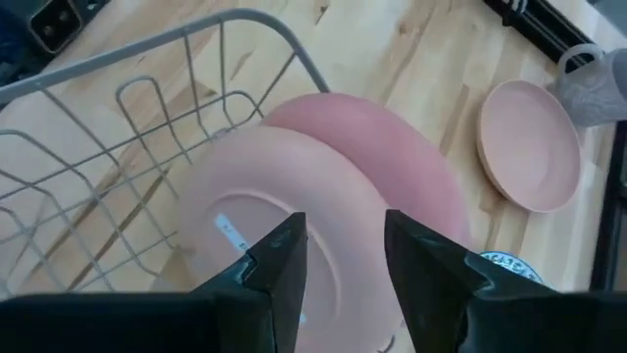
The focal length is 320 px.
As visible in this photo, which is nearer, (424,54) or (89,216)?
(89,216)

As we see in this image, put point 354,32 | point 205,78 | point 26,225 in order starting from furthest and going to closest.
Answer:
point 354,32, point 205,78, point 26,225

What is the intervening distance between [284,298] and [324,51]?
0.359 m

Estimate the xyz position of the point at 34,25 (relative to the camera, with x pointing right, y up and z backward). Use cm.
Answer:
(-22.3, 12.0, -25.3)

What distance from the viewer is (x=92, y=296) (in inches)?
1.38

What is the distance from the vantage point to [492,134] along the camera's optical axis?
1.448ft

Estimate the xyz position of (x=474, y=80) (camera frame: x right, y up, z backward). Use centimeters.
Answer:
(23.4, 13.8, -45.8)

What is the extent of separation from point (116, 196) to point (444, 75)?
0.422m

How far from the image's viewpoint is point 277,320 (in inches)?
2.49

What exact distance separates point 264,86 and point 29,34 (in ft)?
0.653

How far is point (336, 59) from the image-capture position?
0.384m

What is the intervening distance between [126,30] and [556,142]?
595 mm

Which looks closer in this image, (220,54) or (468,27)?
(220,54)

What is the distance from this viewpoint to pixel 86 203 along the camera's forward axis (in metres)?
0.271

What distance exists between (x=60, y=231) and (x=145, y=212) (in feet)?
0.213

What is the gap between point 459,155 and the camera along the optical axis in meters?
0.421

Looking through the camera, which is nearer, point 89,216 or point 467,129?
point 89,216

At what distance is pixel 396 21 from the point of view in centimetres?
43.0

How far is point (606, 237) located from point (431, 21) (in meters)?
0.420

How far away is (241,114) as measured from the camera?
0.332 metres

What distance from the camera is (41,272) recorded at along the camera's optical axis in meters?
0.253

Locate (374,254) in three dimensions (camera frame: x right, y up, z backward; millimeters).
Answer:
(33, -42, -172)

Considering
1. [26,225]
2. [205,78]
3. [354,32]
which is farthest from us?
[354,32]
